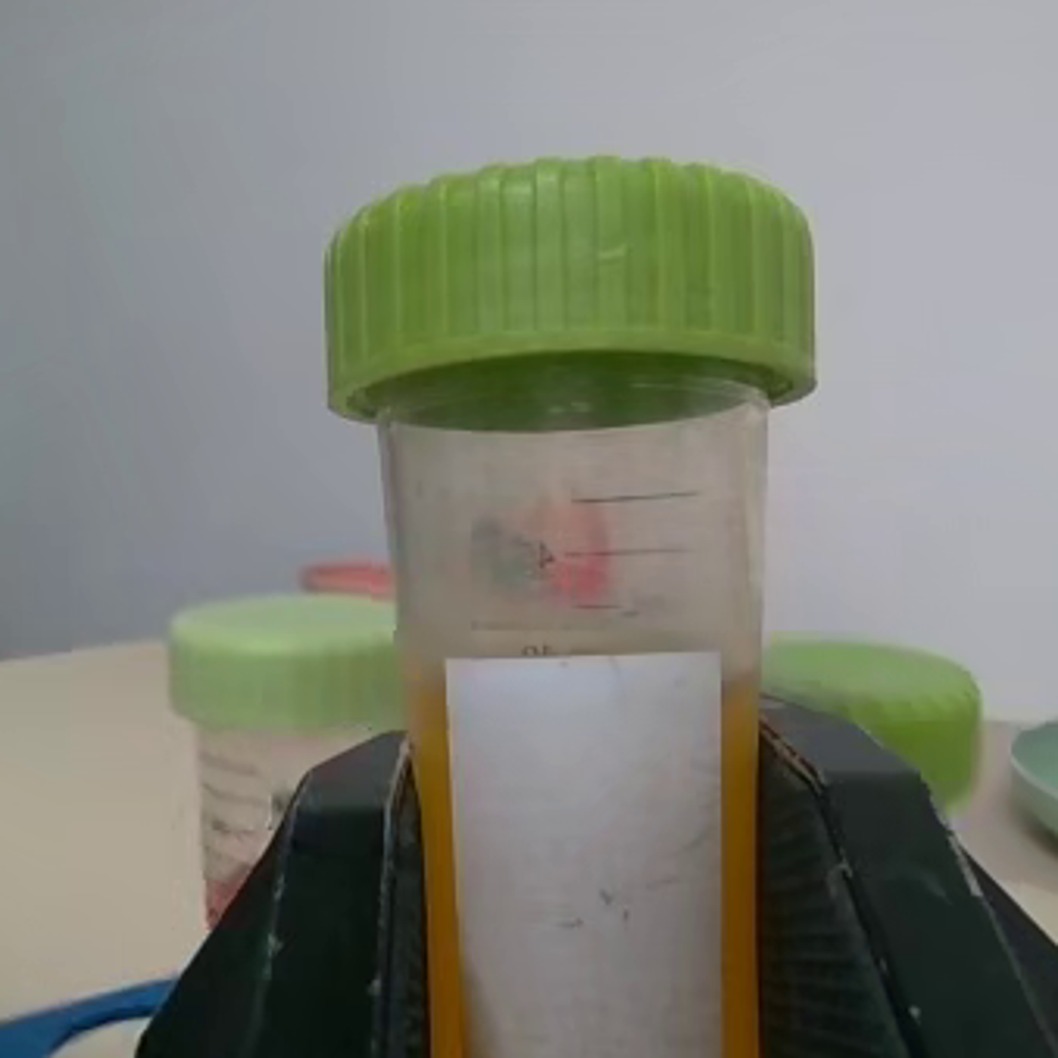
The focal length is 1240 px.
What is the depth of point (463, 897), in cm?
8.3
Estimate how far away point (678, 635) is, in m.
0.080
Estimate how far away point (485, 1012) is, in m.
0.082
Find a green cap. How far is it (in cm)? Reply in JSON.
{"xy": [544, 257], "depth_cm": 7.3}
